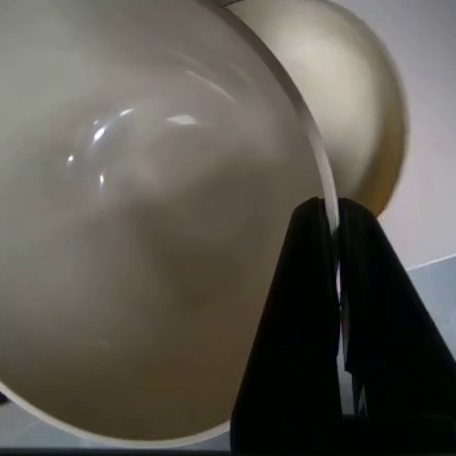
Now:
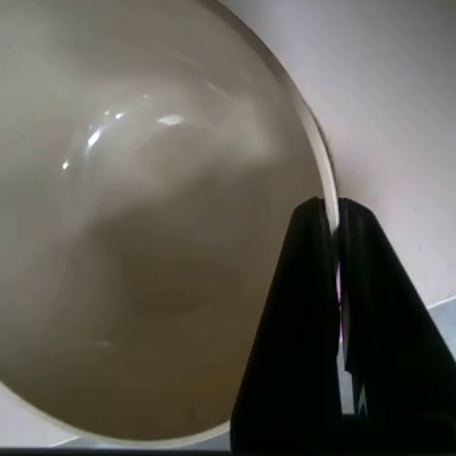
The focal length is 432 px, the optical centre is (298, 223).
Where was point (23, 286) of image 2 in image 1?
[116, 192]
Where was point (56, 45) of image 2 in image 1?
out of view
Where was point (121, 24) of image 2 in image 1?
out of view
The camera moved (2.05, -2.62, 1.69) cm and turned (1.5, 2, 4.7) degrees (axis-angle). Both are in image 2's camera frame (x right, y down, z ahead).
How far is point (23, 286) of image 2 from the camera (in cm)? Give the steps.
In image 1: (116, 192)
Lens distortion: small
Without the rotation = (116, 192) rotated by (-1.5, -2, -4.7) degrees = (97, 219)
Disparity in x = 97 - 23 = 74 px
Pixels from centre = 97 - 298 = -201 px
Depth = (focal length · move right - pixels from centre · move ahead) / disparity = (432 · 2.05 - (-201) · 1.69) / 74 = (885.6 - (-339.69)) / 74 = 1225.29 / 74 = 16.6 cm
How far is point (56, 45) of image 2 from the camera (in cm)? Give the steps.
In image 1: out of view, so can't triangulate
Depth ≈ 14.8 cm
